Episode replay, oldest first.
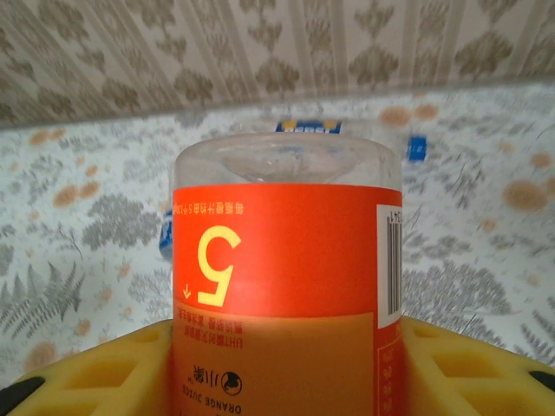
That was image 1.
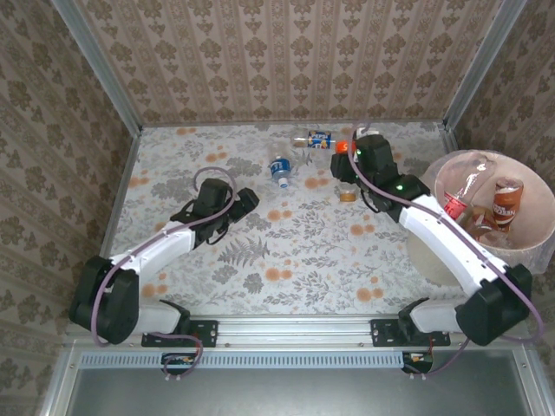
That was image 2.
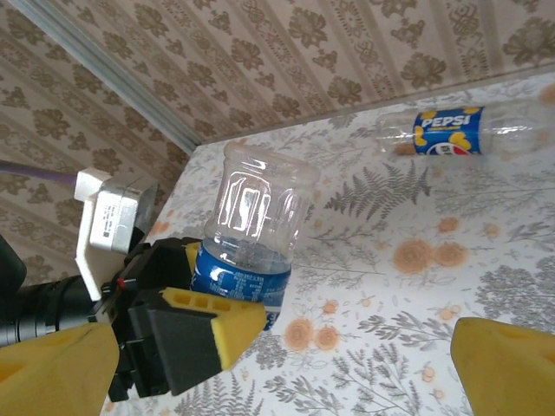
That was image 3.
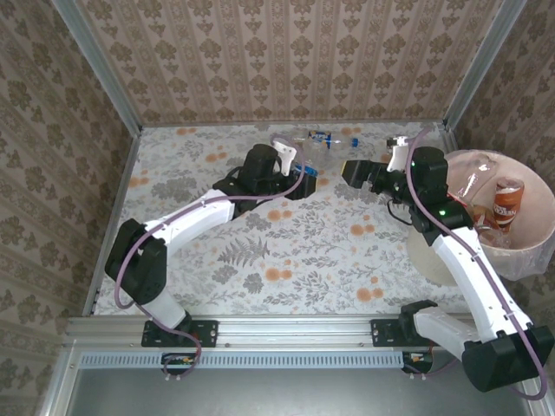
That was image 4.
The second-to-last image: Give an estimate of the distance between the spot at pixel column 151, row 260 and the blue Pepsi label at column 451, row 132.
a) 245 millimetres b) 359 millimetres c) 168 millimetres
b
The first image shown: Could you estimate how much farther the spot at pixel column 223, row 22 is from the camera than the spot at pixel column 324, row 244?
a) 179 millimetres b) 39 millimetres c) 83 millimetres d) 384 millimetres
d
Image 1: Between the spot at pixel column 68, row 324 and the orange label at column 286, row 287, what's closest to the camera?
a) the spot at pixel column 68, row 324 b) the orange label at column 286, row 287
b
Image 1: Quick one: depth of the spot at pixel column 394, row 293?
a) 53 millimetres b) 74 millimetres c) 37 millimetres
b
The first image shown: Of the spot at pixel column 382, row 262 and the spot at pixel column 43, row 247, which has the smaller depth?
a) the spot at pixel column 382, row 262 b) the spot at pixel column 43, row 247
a
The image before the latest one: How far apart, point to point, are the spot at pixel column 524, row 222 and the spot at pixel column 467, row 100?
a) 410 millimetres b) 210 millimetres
b
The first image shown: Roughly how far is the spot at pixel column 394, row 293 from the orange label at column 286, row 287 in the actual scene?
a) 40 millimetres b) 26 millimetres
b
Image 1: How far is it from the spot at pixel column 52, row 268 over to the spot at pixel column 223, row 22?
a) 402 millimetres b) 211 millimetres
a
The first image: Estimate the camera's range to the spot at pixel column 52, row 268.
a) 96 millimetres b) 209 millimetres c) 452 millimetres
c
